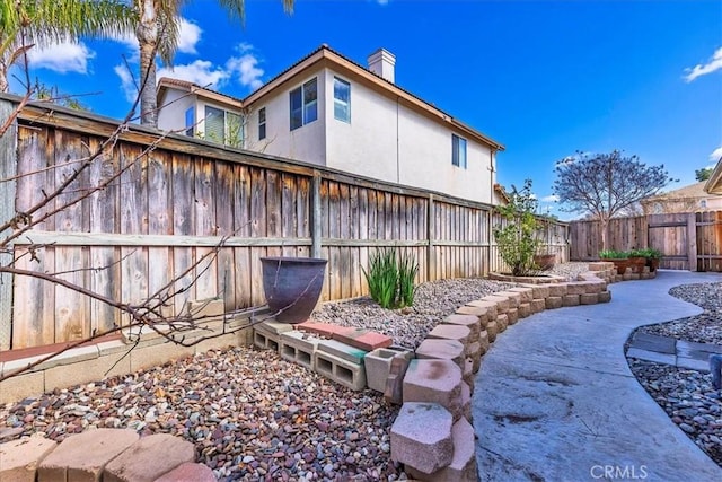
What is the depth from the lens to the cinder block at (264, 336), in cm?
277.0
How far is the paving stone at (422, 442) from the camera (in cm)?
136.1
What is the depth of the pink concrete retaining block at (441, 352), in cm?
207.4
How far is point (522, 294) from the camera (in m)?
4.43
